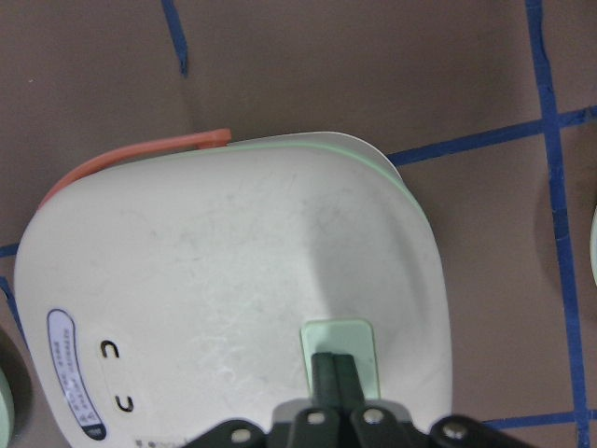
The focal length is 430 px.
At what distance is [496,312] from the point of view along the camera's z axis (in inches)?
13.24

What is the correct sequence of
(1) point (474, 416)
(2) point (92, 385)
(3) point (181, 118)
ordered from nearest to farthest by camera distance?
(2) point (92, 385) → (3) point (181, 118) → (1) point (474, 416)

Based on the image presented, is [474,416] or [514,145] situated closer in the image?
[514,145]

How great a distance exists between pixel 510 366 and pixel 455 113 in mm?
206

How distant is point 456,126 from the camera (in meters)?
0.30

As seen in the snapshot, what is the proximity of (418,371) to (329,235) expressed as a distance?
6.5 centimetres

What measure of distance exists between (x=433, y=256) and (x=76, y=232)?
0.14 metres

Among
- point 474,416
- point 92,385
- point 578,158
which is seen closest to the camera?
point 92,385

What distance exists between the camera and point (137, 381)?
0.582 feet

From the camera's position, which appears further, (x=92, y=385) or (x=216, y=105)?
(x=216, y=105)

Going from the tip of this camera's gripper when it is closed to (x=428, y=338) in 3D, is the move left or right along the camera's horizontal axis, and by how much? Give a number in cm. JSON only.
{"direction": "right", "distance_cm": 3.7}

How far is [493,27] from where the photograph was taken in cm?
28.5

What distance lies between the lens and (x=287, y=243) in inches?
6.09

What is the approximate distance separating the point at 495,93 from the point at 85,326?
0.929 feet

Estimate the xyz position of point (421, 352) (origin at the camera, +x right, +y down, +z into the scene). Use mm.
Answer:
(45, 50, 165)

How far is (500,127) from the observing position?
30.1cm

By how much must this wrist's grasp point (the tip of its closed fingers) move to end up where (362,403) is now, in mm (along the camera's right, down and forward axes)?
(6, -8, -37)

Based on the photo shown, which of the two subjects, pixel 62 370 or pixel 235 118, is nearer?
pixel 62 370

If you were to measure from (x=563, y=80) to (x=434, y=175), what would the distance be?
0.10 metres

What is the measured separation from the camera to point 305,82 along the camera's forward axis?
1.030 feet

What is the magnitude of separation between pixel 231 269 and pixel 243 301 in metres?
0.01

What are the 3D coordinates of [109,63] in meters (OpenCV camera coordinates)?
(-0.151, -0.123, 0.334)

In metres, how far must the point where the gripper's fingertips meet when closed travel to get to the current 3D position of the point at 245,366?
0.04

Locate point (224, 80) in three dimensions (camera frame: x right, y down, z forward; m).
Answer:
(-0.060, -0.105, 0.323)

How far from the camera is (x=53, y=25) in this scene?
0.33m

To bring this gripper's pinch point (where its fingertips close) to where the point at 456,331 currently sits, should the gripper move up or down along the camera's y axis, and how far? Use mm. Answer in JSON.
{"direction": "down", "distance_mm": 29}

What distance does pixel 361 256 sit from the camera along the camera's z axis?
0.509ft
